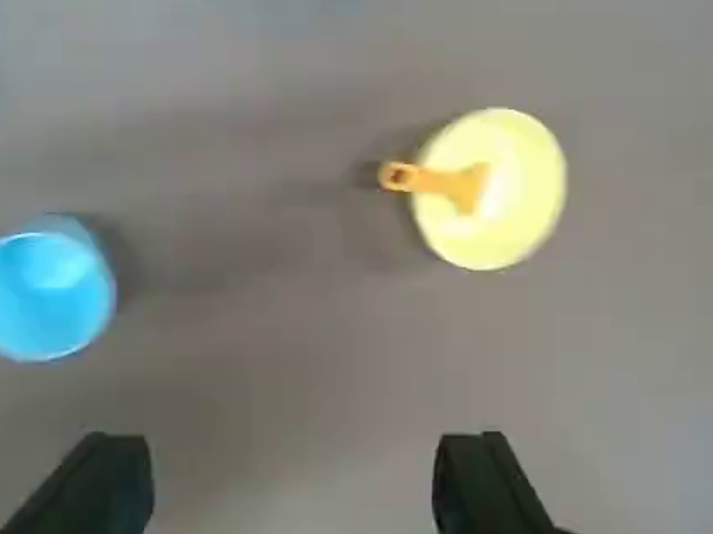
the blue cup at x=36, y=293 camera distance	0.434 metres.
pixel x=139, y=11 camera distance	0.409 metres.
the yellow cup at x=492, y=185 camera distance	0.528 metres.
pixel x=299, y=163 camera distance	0.474 metres.
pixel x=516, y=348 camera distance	0.590 metres.
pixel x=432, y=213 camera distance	0.515 metres.
